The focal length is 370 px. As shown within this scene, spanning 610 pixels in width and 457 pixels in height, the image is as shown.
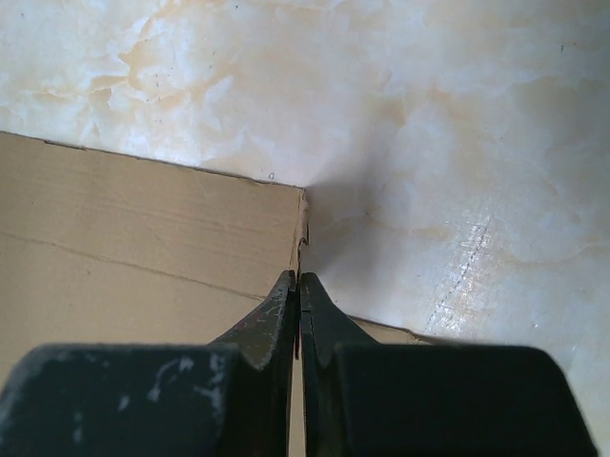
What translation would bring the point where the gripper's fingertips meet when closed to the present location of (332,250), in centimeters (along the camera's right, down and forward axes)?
(1.7, -1.1, 3.5)

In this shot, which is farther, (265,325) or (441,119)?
(441,119)

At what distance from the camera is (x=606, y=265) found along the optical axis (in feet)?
0.518

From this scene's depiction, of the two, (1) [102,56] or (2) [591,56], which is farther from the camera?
(1) [102,56]

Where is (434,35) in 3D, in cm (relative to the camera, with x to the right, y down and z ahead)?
(5.3, -8.1, 15.3)

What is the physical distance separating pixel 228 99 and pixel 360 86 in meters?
0.063

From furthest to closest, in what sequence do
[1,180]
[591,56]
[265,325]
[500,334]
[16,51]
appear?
[1,180] > [16,51] > [500,334] > [591,56] > [265,325]

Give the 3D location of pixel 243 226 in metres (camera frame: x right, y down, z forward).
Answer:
(-0.031, -0.003, 0.192)

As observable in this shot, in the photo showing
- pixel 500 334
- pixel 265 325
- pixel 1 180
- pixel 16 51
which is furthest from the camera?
pixel 1 180

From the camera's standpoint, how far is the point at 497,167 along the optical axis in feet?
0.522

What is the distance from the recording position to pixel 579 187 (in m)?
0.154

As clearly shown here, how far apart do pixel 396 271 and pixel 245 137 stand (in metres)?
0.097

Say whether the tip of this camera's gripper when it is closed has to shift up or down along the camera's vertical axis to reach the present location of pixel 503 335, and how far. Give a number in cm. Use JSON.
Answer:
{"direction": "down", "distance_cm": 2.9}

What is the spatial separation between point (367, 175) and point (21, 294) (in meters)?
0.230

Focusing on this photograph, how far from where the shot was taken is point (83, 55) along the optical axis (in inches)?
7.49

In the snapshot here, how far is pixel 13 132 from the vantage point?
0.211 metres

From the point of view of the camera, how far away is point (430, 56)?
155 mm

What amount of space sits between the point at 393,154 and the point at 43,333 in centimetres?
24.4

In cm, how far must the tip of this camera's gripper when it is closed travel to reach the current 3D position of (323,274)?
4.1

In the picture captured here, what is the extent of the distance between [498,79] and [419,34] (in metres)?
0.037

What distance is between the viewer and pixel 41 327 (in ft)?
0.785

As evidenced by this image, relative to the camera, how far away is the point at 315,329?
0.283 feet

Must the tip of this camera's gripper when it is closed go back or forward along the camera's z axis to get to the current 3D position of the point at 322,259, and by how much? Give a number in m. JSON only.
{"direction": "forward", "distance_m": 0.037}

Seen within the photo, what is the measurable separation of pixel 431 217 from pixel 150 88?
15.1cm

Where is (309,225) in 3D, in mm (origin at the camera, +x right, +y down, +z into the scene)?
(2, -3, 184)

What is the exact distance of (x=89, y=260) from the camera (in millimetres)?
219

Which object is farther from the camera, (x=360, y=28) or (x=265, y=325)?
(x=360, y=28)
